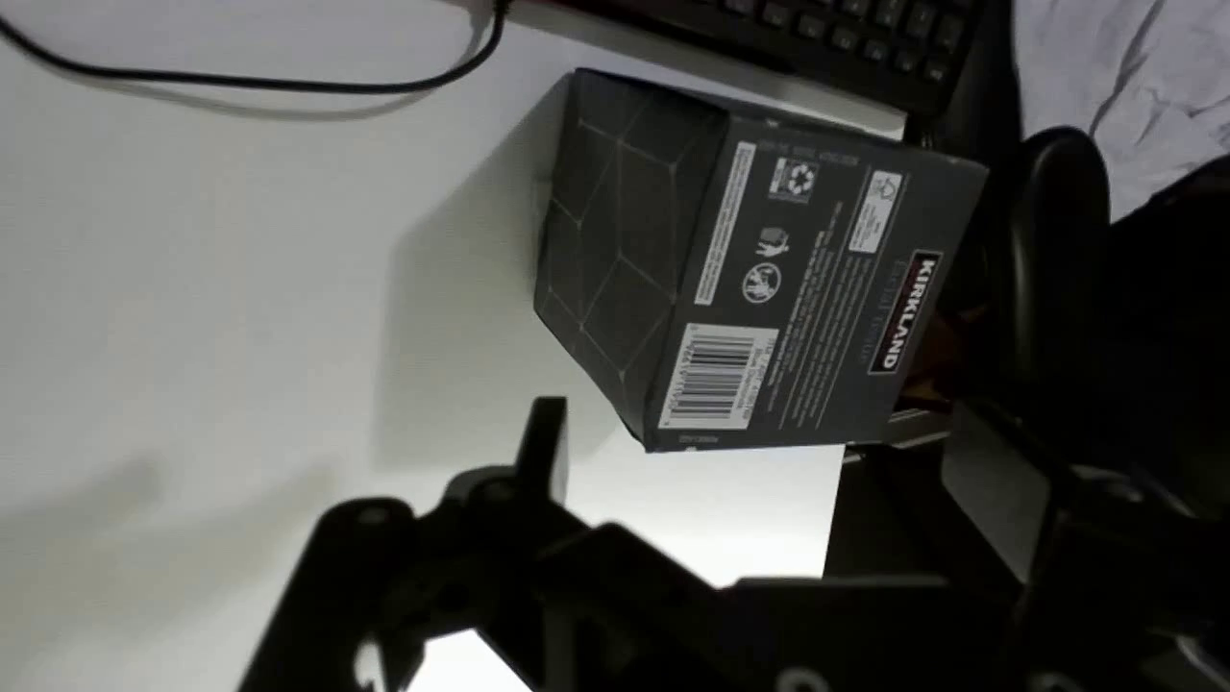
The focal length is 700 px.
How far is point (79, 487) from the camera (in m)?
0.313
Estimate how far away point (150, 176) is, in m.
0.269
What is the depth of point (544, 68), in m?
0.301
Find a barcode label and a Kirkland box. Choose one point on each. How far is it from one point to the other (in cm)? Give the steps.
Barcode label: pixel (724, 352), depth ≈ 23.8 cm
Kirkland box: pixel (753, 229), depth ≈ 21.8 cm
Gap in the image plane ≈ 3.9 cm
Depth gap = 23.8 - 21.8 = 2.0 cm
Total distance = √(gap in the image plane² + depth gap²) = √(3.9² + 2.0²) = 4.4 cm
